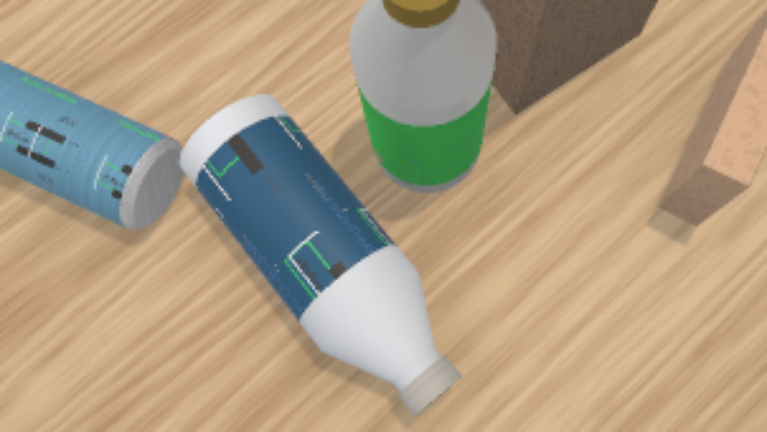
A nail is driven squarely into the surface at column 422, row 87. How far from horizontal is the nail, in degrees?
27
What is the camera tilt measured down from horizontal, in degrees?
75
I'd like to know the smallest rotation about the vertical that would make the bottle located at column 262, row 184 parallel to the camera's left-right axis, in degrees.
51
